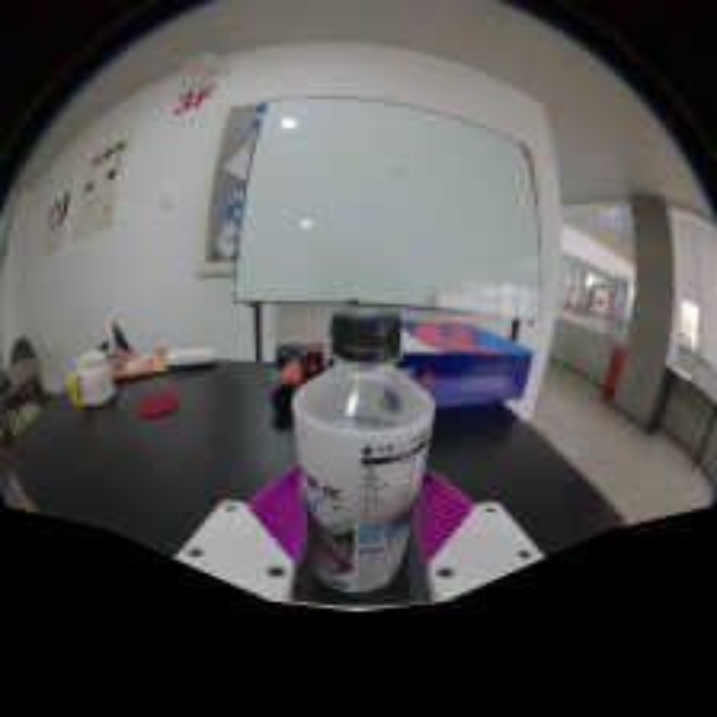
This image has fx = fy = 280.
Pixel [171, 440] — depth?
0.31 meters

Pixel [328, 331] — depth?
1.39 meters

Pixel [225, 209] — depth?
1.13 meters

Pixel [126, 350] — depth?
0.71 meters

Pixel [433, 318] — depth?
1.38 meters

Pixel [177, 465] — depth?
0.27 meters

